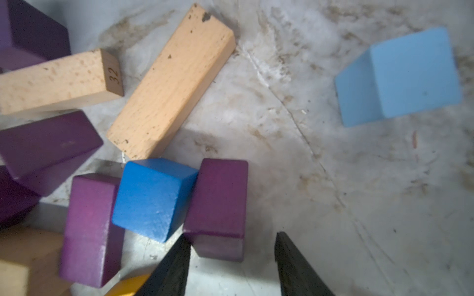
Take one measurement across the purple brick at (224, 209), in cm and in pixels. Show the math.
Real size: about 2.8 cm
Opposite edges: (188, 208), (245, 211)
Apparent size = sqrt((245 - 188)^2 + (211 - 208)^2) = 57 px
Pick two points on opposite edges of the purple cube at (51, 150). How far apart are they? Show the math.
Real size: about 4.2 cm
Opposite edges: (44, 119), (60, 184)
Apparent size = sqrt((60 - 44)^2 + (184 - 119)^2) = 67 px
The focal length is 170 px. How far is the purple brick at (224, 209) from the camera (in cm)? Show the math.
Distance = focal length * real size / apparent size = 170 * 2.8 / 57 = 8.4 cm
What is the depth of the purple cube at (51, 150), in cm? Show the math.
Distance = focal length * real size / apparent size = 170 * 4.2 / 67 = 10.7 cm
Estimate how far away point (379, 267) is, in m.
0.10
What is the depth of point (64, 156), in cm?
10.2
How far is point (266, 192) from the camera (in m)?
0.10
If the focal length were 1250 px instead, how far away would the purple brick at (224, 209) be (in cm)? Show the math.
Distance = focal length * real size / apparent size = 1250 * 2.8 / 57 = 61.4 cm
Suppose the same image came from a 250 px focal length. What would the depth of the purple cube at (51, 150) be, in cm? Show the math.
Distance = focal length * real size / apparent size = 250 * 4.2 / 67 = 15.7 cm
